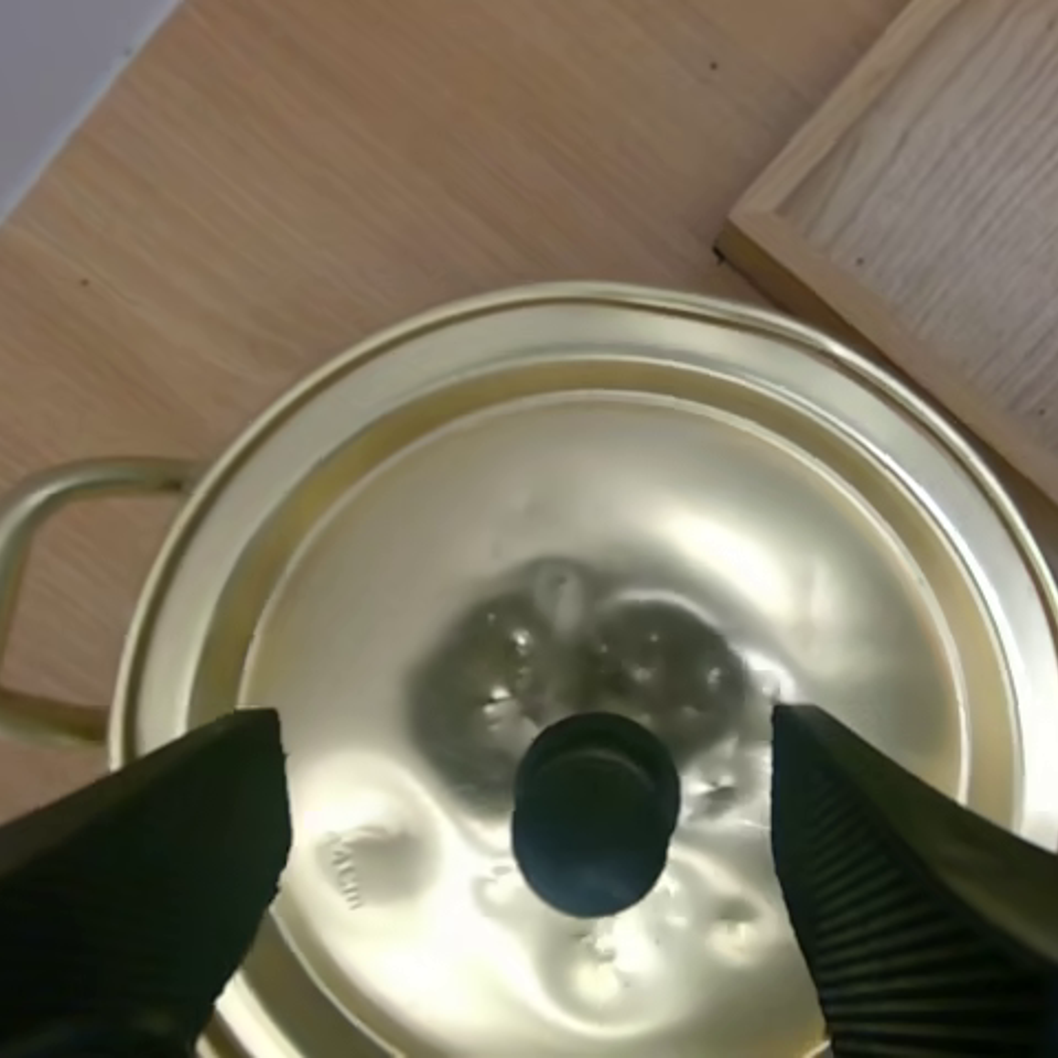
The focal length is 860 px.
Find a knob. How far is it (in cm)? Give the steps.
Position in the image: (594, 812)
Opposite edges: (596, 713), (596, 918)
Span in the image = 918 − 713 = 205 px
True span ≈ 3.1 cm
Depth = focal length × true span / span in the image = 860 × 3.1 / 205 = 13.0 cm
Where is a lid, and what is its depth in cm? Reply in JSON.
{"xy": [627, 530], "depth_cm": 14.9}
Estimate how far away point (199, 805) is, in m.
0.093
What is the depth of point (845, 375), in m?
0.145
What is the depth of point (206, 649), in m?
0.149
